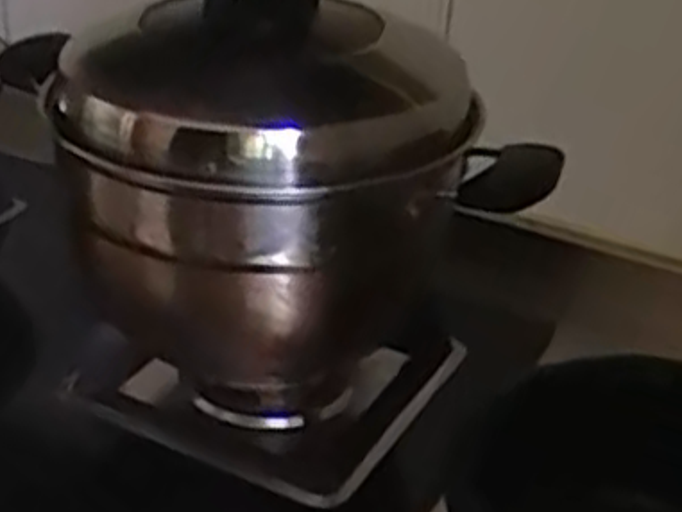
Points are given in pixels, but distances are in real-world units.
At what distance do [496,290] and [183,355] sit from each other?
0.352 meters

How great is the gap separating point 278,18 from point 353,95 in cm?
7.6

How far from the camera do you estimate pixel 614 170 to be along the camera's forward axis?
1031mm

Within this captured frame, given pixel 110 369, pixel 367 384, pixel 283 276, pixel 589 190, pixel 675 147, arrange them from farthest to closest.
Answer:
pixel 589 190
pixel 675 147
pixel 367 384
pixel 110 369
pixel 283 276

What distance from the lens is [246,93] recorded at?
0.635 meters

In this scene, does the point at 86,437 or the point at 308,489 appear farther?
the point at 86,437

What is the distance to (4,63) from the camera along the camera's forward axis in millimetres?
694

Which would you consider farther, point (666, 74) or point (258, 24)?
point (666, 74)

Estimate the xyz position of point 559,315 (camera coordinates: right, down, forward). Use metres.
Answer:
(0.180, 0.050, 0.933)

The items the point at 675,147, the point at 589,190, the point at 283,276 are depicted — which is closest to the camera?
the point at 283,276

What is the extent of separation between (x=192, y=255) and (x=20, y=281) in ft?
1.450

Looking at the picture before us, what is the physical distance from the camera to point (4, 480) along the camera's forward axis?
1.022 meters

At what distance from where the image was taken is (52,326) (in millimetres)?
1011

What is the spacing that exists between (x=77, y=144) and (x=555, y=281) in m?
0.446

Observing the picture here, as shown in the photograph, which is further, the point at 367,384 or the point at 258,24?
the point at 367,384

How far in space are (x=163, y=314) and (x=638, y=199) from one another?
0.562 meters

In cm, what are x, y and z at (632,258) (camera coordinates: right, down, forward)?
(21.7, 0.3, 84.9)

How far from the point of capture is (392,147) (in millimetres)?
598

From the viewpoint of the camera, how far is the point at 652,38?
0.757 meters

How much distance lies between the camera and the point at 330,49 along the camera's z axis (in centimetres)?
63.4

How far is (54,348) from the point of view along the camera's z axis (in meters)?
1.012

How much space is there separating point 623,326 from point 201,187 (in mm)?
444

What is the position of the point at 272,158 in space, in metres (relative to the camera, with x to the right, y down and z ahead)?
(-0.038, -0.054, 0.619)
